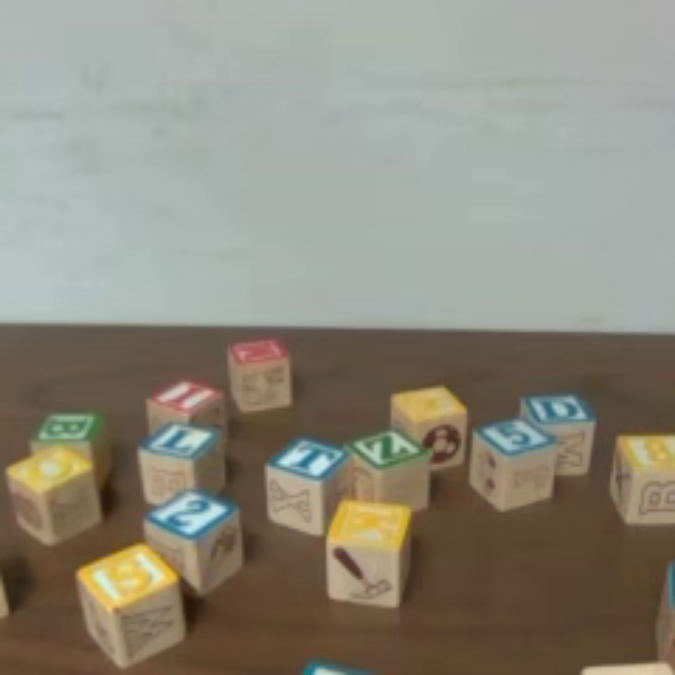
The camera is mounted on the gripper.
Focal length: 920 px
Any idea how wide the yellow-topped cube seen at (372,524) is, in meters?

0.033 m

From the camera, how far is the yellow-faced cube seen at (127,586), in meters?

0.343 m

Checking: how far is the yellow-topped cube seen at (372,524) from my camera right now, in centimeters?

37.1 cm

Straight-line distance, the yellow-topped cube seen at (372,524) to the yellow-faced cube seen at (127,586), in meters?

0.100 m

